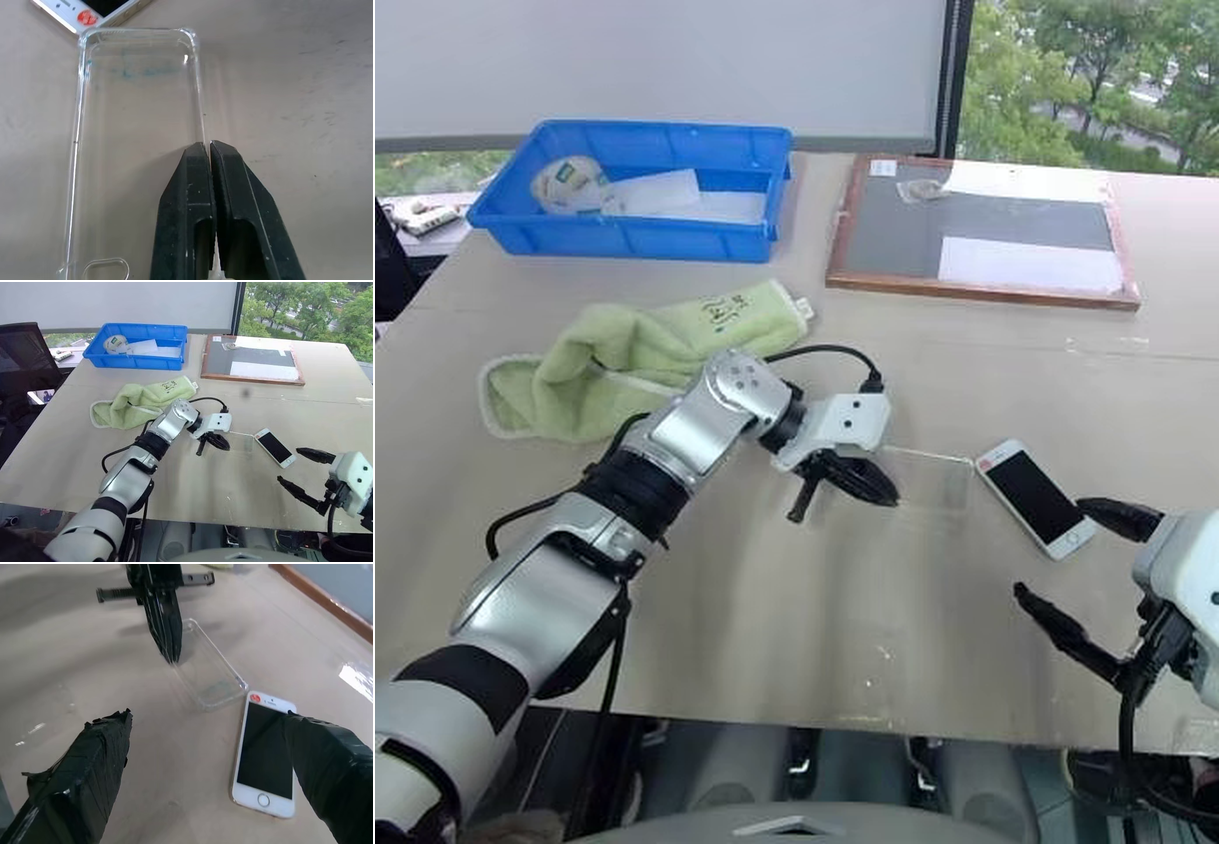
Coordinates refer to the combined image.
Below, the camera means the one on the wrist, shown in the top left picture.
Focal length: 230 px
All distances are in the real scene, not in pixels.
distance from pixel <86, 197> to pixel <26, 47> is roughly 0.085 meters
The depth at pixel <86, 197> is 0.096 meters.
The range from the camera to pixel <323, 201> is 0.097 meters.
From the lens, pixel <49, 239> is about 0.090 meters away.
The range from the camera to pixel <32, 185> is 0.097 meters.
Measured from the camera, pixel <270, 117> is 0.110 meters away.
